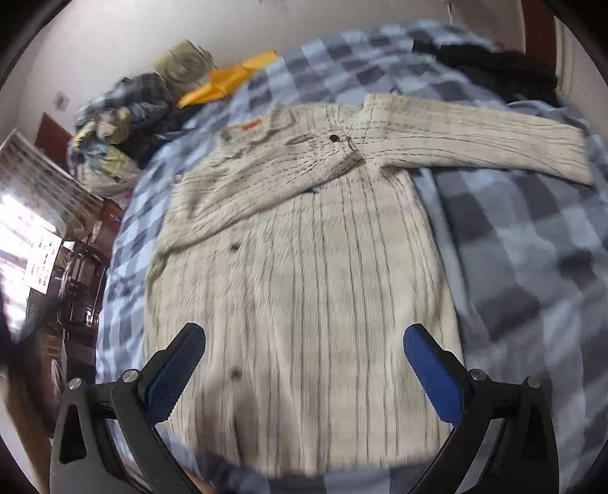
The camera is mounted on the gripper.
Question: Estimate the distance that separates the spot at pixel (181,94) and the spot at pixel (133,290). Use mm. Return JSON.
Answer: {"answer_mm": 1750}

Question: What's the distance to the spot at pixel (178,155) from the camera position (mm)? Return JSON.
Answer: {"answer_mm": 848}

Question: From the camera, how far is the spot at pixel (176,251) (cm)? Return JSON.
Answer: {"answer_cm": 51.5}

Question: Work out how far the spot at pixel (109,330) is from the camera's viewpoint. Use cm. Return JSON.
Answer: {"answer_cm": 53.7}

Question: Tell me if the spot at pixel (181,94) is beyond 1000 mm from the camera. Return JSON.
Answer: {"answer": true}

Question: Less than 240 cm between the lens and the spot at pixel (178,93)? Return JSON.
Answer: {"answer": true}

